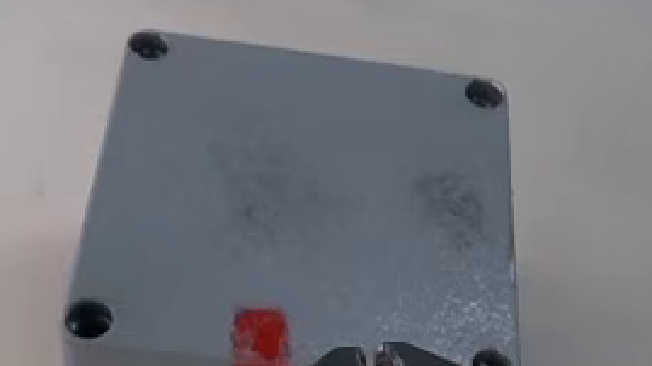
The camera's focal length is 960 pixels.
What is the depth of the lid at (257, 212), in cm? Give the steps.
Actual size ≈ 7.6 cm
Edges: (88, 212), (510, 212)
Size in the image = 510 − 88 = 422 px
Depth = focal length × actual size / size in the image = 960 × 7.6 / 422 = 17.3 cm
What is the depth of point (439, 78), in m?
0.190
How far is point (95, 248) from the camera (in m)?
0.159
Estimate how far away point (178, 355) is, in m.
0.151
